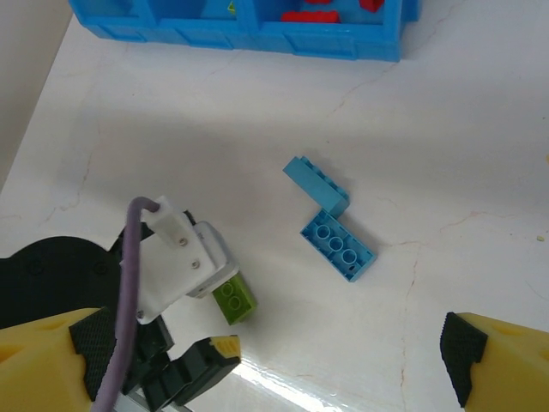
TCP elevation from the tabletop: 0.224 m
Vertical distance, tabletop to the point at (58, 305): 0.217 m
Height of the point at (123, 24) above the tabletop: 0.056 m
